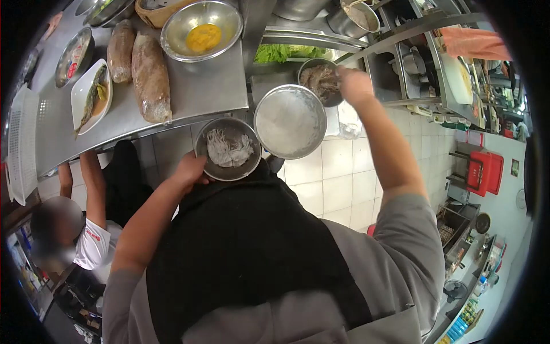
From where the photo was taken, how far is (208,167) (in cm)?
47.6

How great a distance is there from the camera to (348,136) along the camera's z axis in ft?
2.794

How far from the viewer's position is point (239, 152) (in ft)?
1.533

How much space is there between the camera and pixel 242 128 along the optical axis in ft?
1.618

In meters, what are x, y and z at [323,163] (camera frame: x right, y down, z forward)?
(0.407, -0.098, 1.274)

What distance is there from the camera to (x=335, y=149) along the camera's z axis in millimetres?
1283

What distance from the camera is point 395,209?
22.3cm

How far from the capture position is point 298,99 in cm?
51.7

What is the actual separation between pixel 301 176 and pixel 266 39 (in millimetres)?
1025

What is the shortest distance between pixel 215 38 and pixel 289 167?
3.329 feet

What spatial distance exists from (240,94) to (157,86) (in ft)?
0.529

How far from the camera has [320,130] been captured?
47.5 cm

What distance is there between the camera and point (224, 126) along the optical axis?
47.9 centimetres

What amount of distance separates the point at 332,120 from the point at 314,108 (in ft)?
0.449

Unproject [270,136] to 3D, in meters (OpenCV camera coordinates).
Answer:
(0.005, -0.127, 0.555)

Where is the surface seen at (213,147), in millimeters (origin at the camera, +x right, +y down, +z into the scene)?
(-155, -79, 470)

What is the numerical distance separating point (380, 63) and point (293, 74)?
1087 millimetres

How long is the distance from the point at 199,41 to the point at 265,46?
21.0 cm
